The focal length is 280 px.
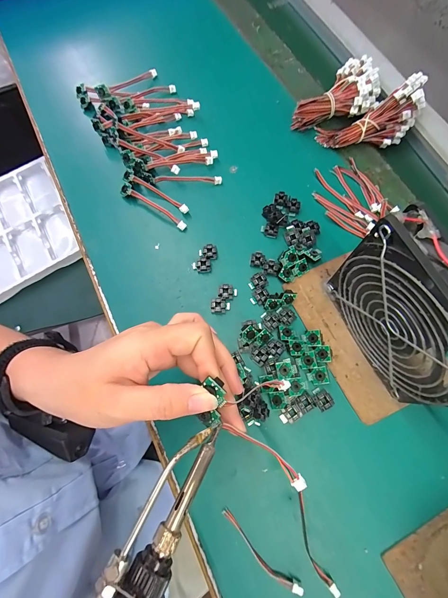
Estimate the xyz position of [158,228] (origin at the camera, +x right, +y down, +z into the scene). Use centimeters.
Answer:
(-7.1, -7.7, 31.2)

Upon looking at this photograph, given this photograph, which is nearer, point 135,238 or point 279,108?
point 135,238

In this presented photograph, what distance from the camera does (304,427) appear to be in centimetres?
24.7

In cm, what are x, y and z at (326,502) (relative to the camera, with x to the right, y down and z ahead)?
(8.2, 16.3, 22.8)

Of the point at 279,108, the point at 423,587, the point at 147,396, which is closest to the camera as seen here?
the point at 147,396

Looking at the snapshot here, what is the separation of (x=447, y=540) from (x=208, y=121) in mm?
475

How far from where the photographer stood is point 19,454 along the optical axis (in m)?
0.231

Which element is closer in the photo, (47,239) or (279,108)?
(279,108)

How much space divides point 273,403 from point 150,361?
0.129 meters

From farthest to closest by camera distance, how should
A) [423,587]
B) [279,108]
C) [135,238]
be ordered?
[279,108] > [135,238] > [423,587]

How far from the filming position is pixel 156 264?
303 mm

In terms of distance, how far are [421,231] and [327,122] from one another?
0.808ft

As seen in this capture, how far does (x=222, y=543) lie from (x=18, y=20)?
793mm

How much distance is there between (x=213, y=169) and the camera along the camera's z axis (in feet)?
1.081

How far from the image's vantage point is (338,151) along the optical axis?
330mm

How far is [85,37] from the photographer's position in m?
0.530

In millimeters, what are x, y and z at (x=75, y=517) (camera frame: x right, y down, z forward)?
(-117, 171, 223)

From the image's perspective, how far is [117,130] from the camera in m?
0.316

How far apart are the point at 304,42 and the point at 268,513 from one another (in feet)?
1.934

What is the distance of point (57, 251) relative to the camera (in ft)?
2.067

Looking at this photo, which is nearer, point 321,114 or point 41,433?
point 41,433

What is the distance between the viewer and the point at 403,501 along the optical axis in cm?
22.5

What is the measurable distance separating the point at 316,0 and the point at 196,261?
17.03 inches
